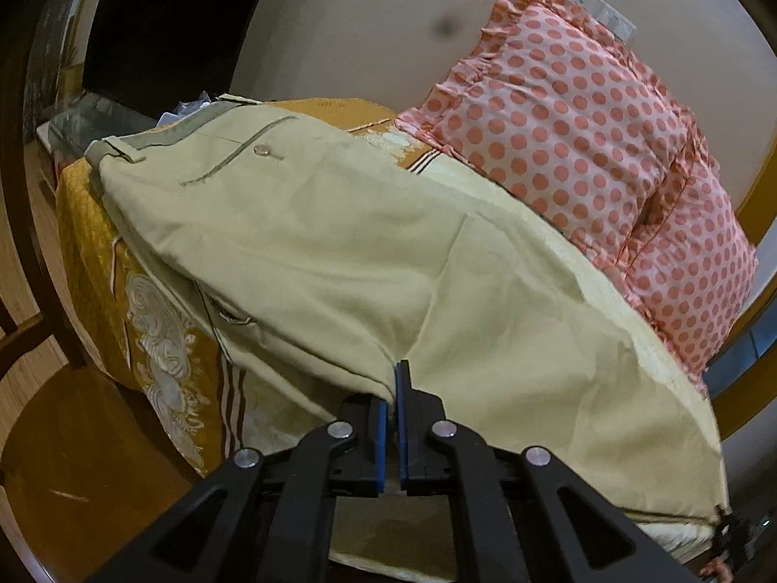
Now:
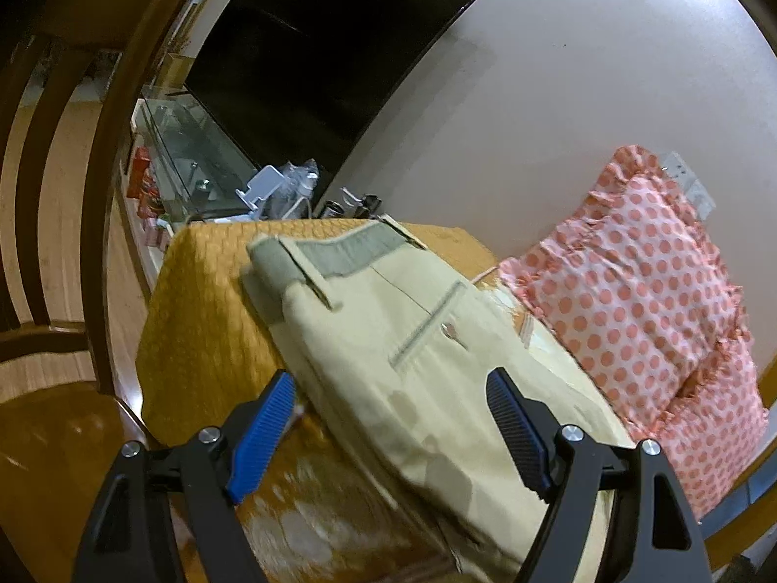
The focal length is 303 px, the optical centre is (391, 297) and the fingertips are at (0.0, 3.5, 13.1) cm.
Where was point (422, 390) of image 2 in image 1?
[217, 198]
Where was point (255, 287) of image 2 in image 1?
[94, 178]
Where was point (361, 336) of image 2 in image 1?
[160, 174]
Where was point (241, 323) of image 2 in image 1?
[87, 206]
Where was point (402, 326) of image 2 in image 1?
[212, 160]
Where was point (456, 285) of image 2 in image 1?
[283, 119]
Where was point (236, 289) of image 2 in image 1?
[87, 188]
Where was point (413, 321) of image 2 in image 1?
[225, 154]
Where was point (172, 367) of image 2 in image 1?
[92, 292]
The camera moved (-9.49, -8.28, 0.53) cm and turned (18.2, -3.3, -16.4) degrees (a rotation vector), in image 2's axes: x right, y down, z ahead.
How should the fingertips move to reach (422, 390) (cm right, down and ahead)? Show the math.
Match in image 1: (217, 198)
Lens distortion: too large to triangulate
Estimated depth ≈ 15.7 cm
Right of the camera ≈ 1.7 cm
Down from the camera ≈ 5.0 cm
Offset = (right, down, depth) − fingertips = (1.7, 5.0, 15.7) − (0.0, 3.5, 13.1) = (1.7, 1.5, 2.6) cm
Between the fingers? no
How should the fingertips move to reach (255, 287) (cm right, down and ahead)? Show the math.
Match in image 1: (94, 178)
Lens distortion: too large to triangulate
Estimated depth ≈ 14.7 cm
Right of the camera ≈ -7.1 cm
Down from the camera ≈ -0.5 cm
Offset = (right, down, depth) − fingertips = (-7.1, -0.5, 14.7) − (0.0, 3.5, 13.1) = (-7.1, -4.0, 1.6) cm
Between the fingers? no
